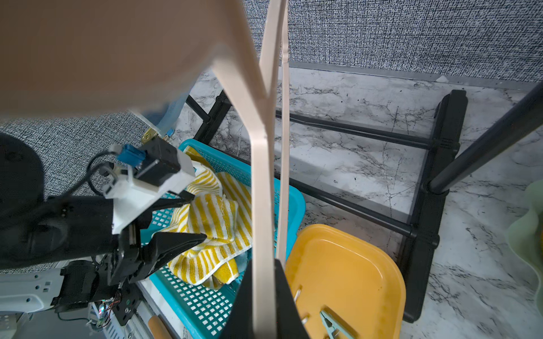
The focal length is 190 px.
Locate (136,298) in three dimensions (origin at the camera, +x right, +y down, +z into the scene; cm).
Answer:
(-31.3, 30.6, 46.3)

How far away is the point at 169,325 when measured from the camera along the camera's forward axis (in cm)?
41.7

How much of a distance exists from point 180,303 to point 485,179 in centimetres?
55.4

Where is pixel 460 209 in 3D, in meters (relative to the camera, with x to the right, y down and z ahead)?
(0.328, 0.071, 0.316)

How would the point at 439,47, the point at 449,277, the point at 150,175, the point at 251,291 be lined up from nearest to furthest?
the point at 251,291 < the point at 150,175 < the point at 449,277 < the point at 439,47

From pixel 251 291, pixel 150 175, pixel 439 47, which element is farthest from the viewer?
pixel 439 47

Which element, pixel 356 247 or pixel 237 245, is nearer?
pixel 356 247

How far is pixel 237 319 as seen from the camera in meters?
0.060

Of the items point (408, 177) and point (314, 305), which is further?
point (408, 177)

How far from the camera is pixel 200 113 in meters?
0.557

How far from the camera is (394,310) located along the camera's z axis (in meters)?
0.262

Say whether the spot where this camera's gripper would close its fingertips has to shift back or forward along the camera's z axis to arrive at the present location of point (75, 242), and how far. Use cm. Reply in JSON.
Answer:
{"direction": "forward", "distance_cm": 8.1}

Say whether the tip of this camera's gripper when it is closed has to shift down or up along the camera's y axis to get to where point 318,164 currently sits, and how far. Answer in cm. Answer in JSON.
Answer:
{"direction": "up", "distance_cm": 5.1}

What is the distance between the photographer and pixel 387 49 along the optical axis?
40.8cm

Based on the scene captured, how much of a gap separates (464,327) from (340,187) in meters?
0.247

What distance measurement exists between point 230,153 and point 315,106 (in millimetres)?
266

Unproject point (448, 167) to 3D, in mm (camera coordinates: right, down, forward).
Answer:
(251, 3, 257)

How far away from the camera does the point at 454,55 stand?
0.349 meters

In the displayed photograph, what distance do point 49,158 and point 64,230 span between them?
611 mm

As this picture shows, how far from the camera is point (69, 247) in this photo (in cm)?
17.4

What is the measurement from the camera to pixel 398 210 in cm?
35.0

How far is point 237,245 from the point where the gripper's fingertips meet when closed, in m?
0.292

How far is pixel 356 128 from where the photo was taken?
17.11 inches

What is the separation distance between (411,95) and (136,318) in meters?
0.802

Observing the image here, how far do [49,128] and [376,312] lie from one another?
0.894 metres

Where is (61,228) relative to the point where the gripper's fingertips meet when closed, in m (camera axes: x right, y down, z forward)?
(-0.182, 0.003, 0.073)

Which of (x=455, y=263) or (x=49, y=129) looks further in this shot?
(x=49, y=129)
